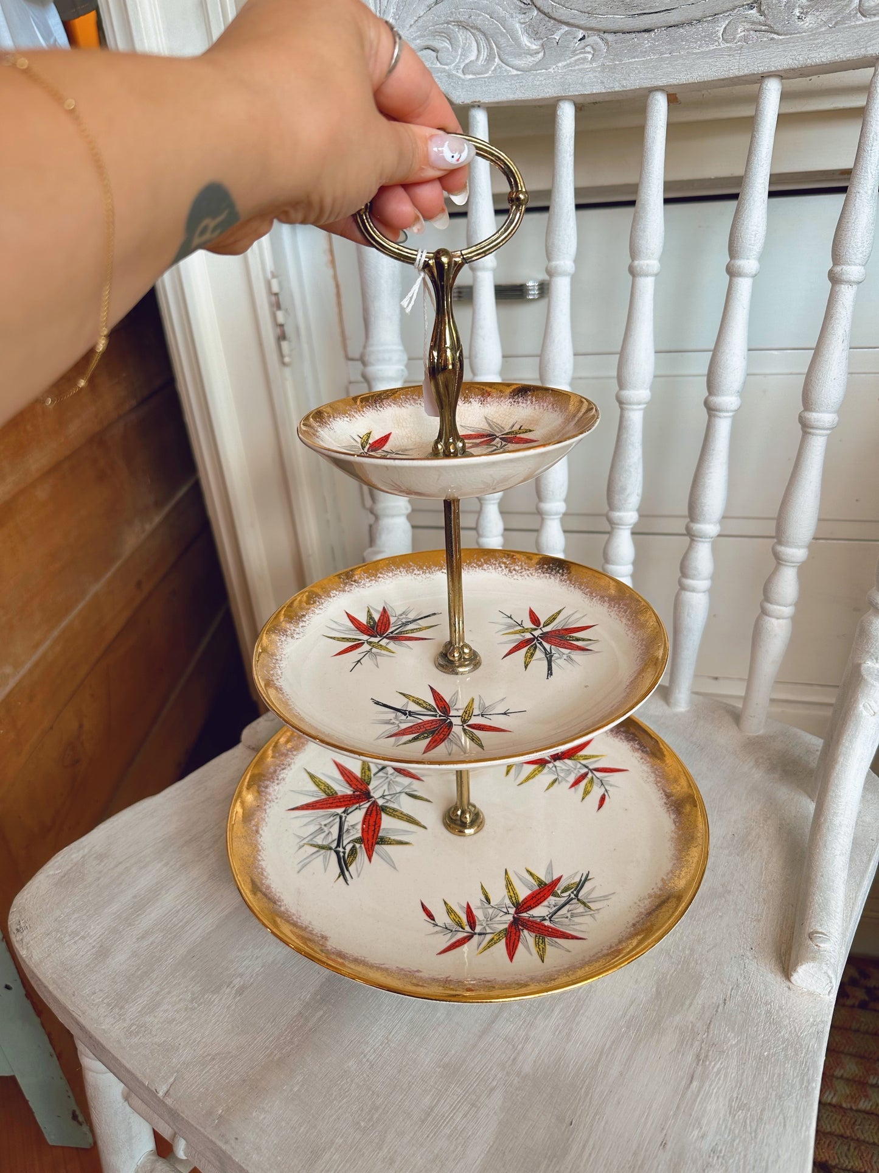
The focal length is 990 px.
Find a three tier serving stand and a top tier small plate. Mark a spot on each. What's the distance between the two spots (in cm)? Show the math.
Three tier serving stand: pixel (456, 711), depth ≈ 41.9 cm
Top tier small plate: pixel (484, 427), depth ≈ 45.4 cm
Offset across the image ≈ 12.7 cm
Depth offset = 45.4 - 41.9 = 3.5 cm
Straight-line distance = √(offset across the image² + depth offset²) = √(12.7² + 3.5²) = 13.2 cm
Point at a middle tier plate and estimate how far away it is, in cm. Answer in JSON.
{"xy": [485, 712], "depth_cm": 41.6}
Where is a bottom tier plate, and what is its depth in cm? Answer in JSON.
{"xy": [477, 890], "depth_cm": 44.8}
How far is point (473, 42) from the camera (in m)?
0.485
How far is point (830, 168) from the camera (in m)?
0.585
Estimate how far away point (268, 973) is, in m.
0.433
